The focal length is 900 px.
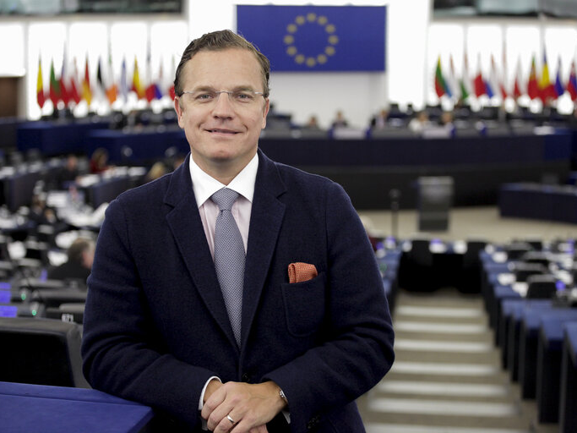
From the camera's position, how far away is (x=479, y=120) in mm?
25489

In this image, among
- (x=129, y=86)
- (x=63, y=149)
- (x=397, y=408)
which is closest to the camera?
(x=397, y=408)

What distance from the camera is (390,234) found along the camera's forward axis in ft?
54.1

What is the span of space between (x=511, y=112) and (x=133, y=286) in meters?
25.9

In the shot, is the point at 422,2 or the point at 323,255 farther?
the point at 422,2

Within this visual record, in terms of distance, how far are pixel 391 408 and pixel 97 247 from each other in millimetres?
5857

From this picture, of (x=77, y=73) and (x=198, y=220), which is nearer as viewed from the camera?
(x=198, y=220)

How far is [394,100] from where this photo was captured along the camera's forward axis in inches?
1165

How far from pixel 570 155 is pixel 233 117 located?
21.8 meters

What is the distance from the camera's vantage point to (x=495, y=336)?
988 centimetres

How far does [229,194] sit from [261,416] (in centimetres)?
53

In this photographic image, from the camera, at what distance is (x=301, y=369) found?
6.61 feet

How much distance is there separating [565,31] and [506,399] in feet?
87.0

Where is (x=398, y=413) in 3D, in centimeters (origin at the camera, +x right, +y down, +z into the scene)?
(91, 163, 743)

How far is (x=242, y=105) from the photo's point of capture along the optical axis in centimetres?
208

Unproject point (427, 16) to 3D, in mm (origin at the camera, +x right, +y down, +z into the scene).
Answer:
(4648, -6662, 29933)

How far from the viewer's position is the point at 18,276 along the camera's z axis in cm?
813

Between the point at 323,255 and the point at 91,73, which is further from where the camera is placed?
the point at 91,73

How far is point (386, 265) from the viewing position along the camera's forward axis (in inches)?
424

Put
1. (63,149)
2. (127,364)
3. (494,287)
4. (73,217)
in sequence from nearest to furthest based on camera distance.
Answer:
(127,364)
(494,287)
(73,217)
(63,149)

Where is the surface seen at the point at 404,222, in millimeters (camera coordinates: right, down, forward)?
(2312, 127, 17935)

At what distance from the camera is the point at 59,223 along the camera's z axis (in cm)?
1199

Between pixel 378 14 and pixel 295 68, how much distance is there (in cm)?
284
